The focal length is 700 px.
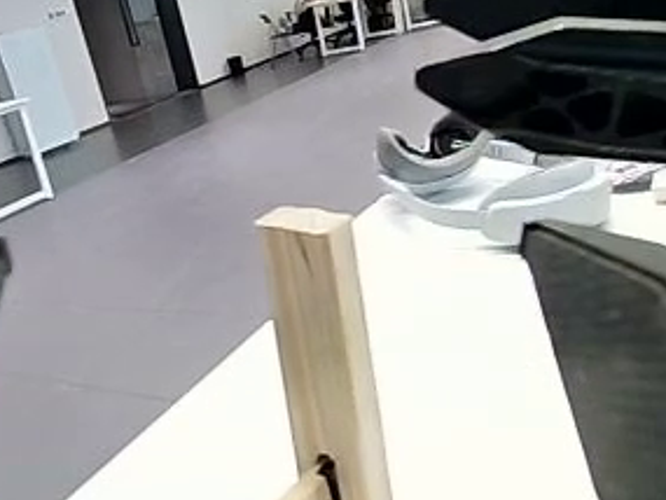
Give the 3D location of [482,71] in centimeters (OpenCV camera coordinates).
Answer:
(3.2, -3.9, 15.9)

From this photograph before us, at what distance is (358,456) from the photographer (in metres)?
0.213

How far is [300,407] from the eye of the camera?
0.713 feet

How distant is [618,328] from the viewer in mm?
81

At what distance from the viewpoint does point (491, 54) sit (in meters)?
0.157

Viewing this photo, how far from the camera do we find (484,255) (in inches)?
26.92

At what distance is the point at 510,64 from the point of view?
0.513ft

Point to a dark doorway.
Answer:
[118,10]

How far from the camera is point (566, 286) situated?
0.092 metres

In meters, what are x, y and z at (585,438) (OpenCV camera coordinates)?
(0.029, 0.022, 0.091)

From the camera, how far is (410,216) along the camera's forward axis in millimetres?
789
